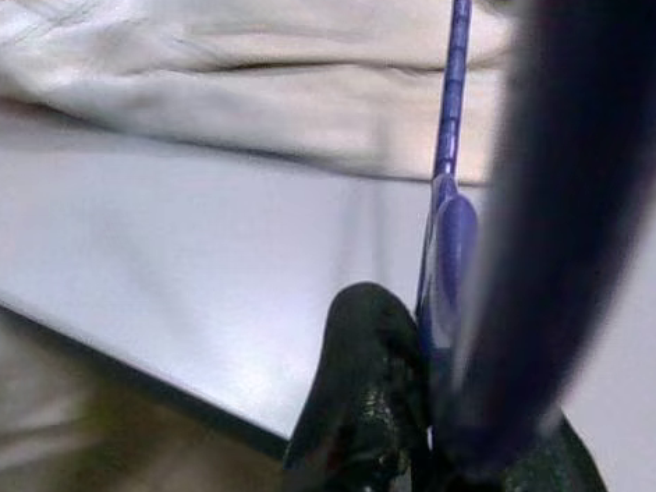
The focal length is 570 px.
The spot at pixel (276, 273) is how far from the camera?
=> The depth is 263 millimeters.
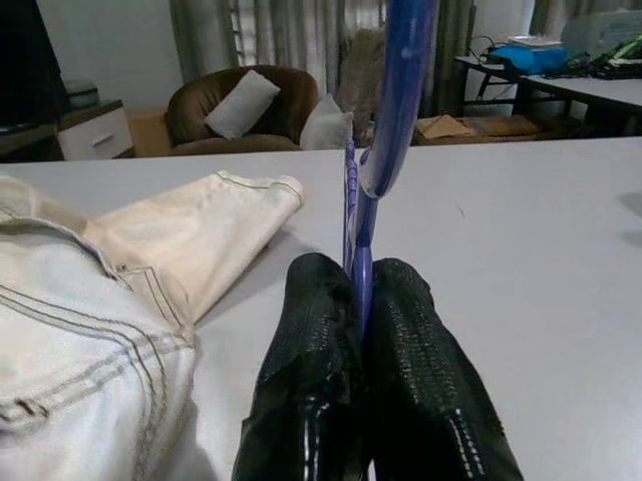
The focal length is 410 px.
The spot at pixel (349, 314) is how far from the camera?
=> The depth is 73 millimeters.
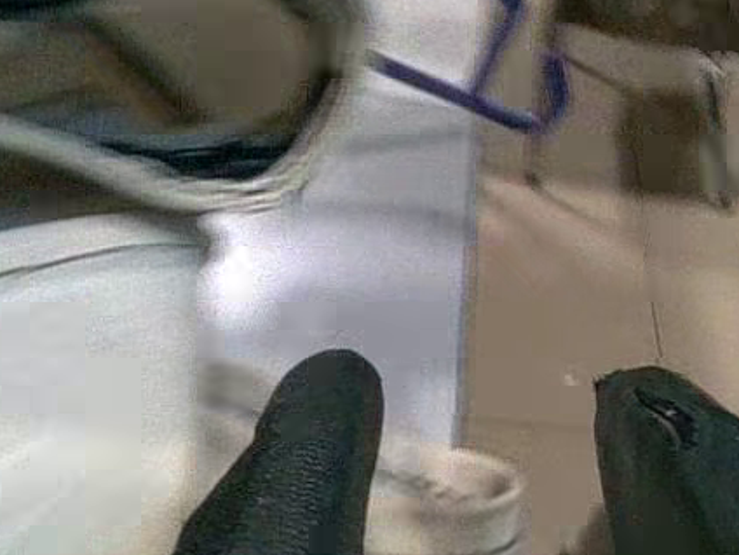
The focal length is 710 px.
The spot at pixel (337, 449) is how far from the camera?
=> The depth is 71 millimeters.
